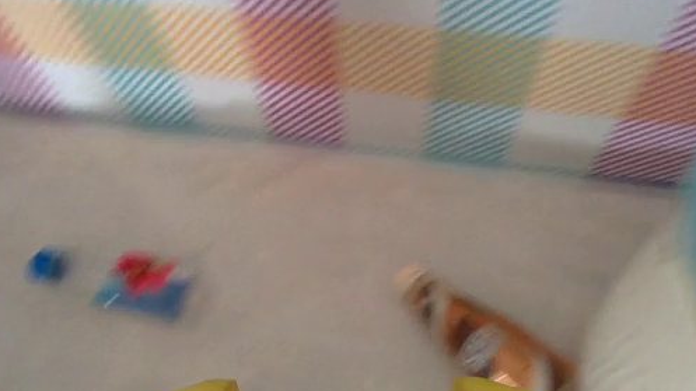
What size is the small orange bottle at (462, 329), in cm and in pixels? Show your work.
True size: about 15.8 cm
Opposite edges: (396, 285), (554, 390)
Size in pixels = sqrt((554 - 396)^2 + (390 - 285)^2) = 190 px
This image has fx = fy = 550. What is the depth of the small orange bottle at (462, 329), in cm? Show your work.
Depth = focal length * true size / size in pixels = 550 * 15.8 / 190 = 45.7 cm
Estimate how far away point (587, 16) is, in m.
0.420
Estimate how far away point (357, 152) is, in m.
0.619
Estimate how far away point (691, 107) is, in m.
0.480
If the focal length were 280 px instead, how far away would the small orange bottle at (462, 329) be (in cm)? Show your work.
Depth = focal length * true size / size in pixels = 280 * 15.8 / 190 = 23.3 cm
